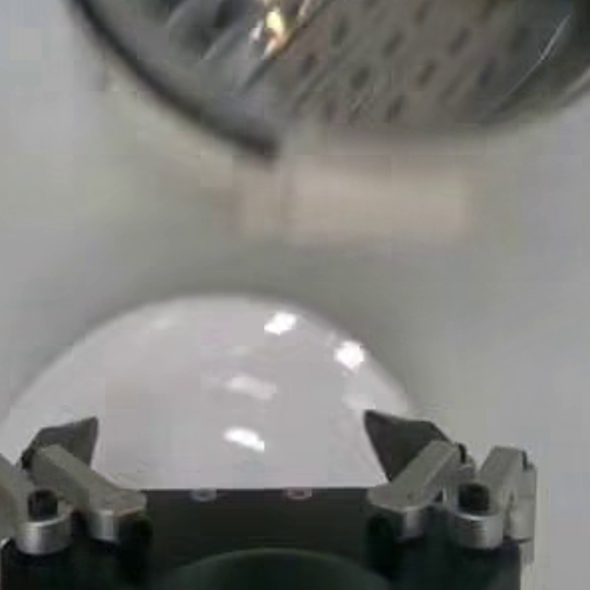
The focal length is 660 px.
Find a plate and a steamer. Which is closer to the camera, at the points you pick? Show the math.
Plate: at (201, 380), depth ~ 44.1 cm
Steamer: at (360, 40), depth ~ 32.0 cm
Depths: 32.0 < 44.1
Closer to the camera: steamer
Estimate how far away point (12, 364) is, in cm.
43.1
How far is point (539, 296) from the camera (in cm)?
48.7
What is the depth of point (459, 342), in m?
0.48
